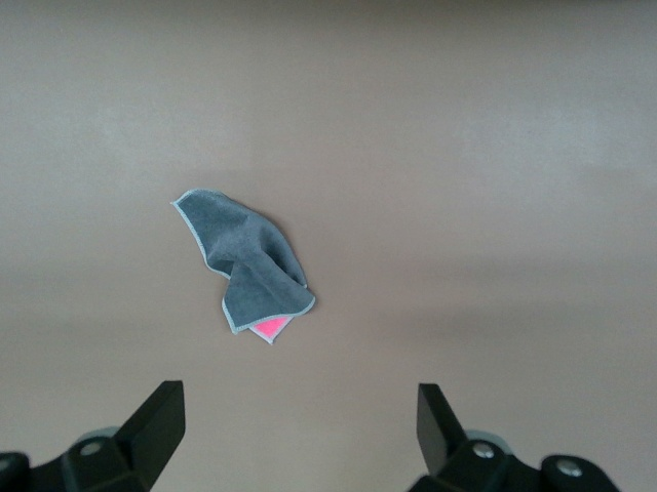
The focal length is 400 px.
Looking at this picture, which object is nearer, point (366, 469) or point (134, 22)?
point (134, 22)

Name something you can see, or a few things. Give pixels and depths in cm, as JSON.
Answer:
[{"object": "towel", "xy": [254, 264], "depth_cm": 51.7}]

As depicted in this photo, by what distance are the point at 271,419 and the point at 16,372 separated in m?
0.385

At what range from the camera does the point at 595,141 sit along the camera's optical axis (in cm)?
55.3

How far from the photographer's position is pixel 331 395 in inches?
23.81

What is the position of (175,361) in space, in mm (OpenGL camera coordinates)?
(-233, -170, -590)

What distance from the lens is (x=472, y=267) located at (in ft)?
1.894

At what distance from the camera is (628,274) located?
0.586 metres

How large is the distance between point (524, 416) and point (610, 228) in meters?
0.316

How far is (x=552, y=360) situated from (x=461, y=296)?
0.180 metres

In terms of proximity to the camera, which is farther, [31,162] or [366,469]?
[366,469]

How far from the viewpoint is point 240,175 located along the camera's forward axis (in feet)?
1.801

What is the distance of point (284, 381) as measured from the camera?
1.967 ft

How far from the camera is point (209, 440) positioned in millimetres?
613

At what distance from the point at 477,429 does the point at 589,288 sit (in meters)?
0.276

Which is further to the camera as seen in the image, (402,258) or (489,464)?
(402,258)

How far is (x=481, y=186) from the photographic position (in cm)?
55.9

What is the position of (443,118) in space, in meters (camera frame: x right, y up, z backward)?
(0.155, 0.177, -0.543)
